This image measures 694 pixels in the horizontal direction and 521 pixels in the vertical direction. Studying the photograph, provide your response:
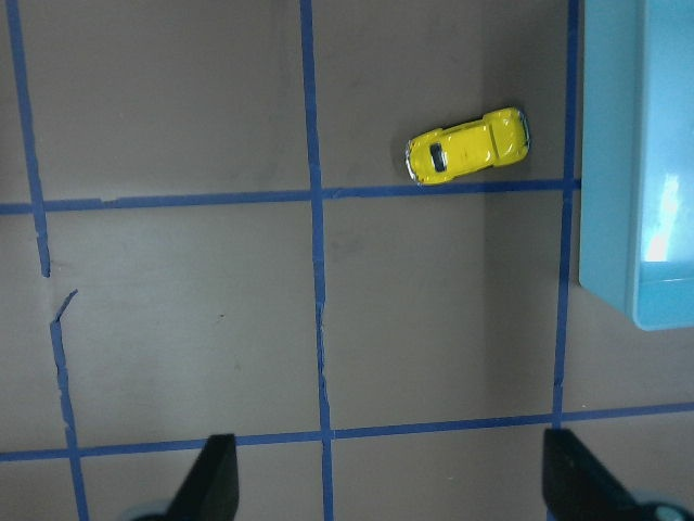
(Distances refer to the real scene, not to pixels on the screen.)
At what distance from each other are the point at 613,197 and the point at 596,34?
0.138 meters

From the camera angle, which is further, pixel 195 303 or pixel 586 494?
pixel 195 303

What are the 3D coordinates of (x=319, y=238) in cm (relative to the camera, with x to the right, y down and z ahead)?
(-2.8, -2.1, 47.3)

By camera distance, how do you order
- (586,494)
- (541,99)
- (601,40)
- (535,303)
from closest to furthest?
(586,494)
(601,40)
(541,99)
(535,303)

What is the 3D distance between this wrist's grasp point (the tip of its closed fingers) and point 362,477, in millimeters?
398

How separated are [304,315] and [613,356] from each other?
0.319m

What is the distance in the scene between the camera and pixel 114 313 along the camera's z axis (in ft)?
1.545

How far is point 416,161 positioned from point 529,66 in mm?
137

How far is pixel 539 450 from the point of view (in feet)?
1.744

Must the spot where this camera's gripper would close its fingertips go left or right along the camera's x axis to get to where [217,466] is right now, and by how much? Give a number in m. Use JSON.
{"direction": "left", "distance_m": 0.045}

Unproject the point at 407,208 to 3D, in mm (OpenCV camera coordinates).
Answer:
(55, -49, 475)

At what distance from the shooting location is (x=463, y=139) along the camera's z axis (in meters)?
0.442

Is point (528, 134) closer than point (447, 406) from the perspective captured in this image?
Yes

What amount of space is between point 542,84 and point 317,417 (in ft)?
1.260

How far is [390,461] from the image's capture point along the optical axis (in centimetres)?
52.1

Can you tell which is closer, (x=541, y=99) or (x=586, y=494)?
(x=586, y=494)

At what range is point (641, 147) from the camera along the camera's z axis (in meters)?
0.369

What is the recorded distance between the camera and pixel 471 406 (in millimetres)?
516

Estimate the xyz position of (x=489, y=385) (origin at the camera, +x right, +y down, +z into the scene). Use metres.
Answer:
(0.143, 0.127, 0.513)

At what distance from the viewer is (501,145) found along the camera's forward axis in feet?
1.461

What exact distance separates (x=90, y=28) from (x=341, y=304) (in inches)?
12.77

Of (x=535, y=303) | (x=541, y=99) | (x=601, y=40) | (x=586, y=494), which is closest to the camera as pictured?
(x=586, y=494)

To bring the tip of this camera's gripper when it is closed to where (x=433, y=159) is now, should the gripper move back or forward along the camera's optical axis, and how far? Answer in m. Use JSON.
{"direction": "forward", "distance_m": 0.282}

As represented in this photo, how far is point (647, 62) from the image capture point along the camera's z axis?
1.172 feet

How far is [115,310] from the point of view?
47.1 centimetres

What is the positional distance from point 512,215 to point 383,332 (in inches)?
6.60

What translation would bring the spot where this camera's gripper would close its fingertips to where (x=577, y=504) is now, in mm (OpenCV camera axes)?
(44, 1, -38)
